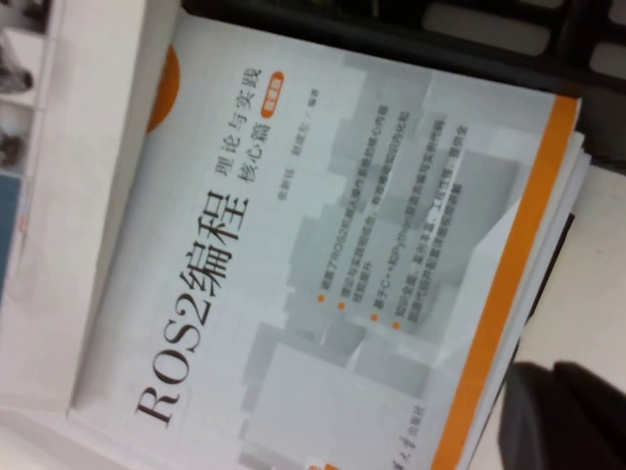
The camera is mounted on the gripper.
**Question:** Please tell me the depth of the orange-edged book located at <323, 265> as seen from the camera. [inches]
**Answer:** 9.3

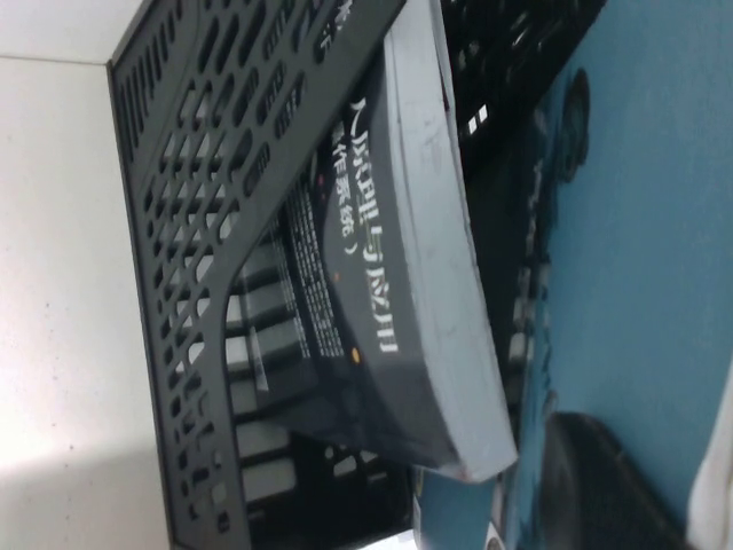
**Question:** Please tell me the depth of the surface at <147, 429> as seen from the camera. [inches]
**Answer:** 14.4

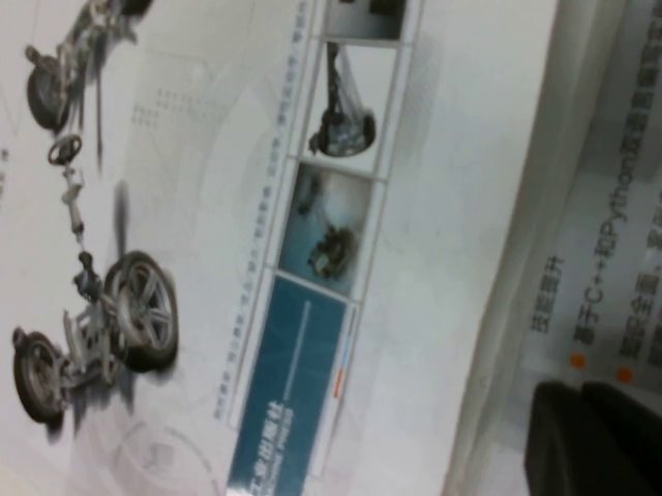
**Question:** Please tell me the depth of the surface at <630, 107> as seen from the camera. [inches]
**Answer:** 4.7

